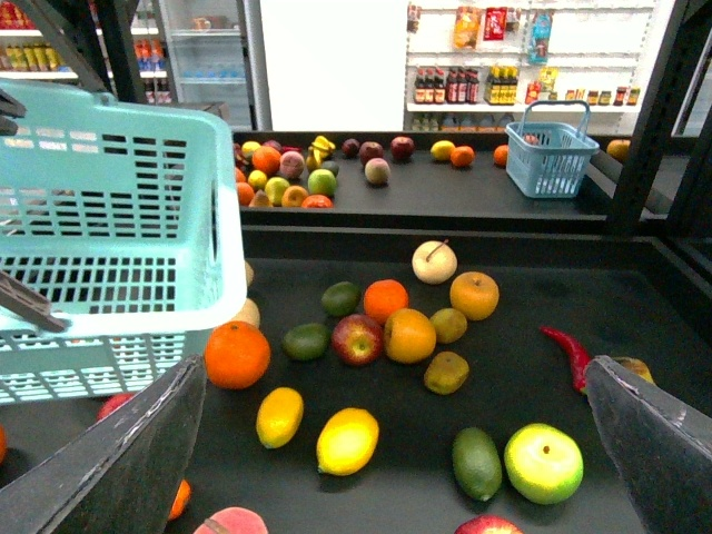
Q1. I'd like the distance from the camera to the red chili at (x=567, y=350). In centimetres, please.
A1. Approximately 71.3 cm

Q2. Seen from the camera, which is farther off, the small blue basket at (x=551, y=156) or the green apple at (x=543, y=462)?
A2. The small blue basket

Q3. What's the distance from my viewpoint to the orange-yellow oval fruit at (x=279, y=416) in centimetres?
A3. Approximately 56.8 cm

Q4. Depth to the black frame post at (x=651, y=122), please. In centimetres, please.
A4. Approximately 86.3 cm

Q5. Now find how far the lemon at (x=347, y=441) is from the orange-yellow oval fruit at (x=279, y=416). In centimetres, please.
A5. Approximately 9.9 cm

